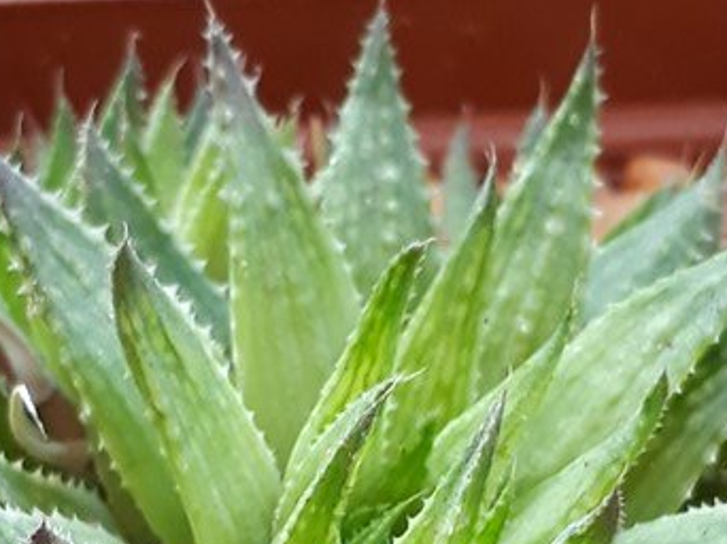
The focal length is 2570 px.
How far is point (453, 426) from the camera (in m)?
0.183
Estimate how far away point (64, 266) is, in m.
0.184
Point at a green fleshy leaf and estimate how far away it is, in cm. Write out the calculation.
Pixel: (277, 262)
Edges: (213, 24), (285, 457)
Span in pixels = sqrt((285 - 213)**2 + (457 - 24)**2) = 439 px
Physical span ~ 3.2 cm
Depth = focal length * physical span / span in pixels = 2570 * 3.2 / 439 = 18.7 cm
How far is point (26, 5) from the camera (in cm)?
25.3
